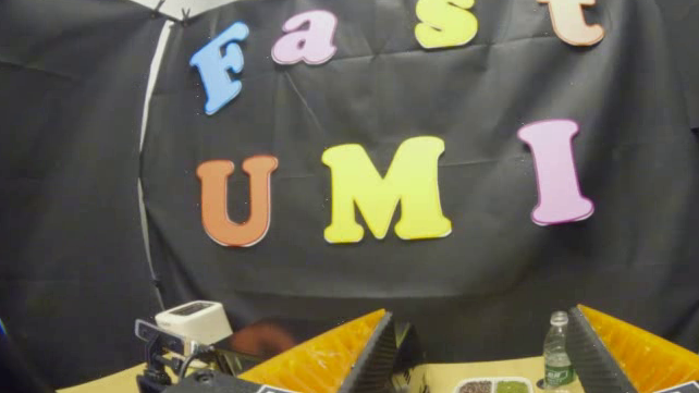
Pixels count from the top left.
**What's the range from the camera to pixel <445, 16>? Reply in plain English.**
Maybe 979 millimeters.

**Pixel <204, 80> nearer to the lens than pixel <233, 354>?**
no

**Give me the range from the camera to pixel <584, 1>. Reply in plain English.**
Close to 790 millimeters.

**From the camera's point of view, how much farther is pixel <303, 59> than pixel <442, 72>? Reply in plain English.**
150 millimeters behind.

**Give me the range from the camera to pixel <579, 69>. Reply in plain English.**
I'd estimate 794 millimeters.

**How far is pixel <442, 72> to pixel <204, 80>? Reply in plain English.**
They're about 849 millimeters apart.

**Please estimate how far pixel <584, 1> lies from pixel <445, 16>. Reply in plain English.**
It comes to 483 millimeters.

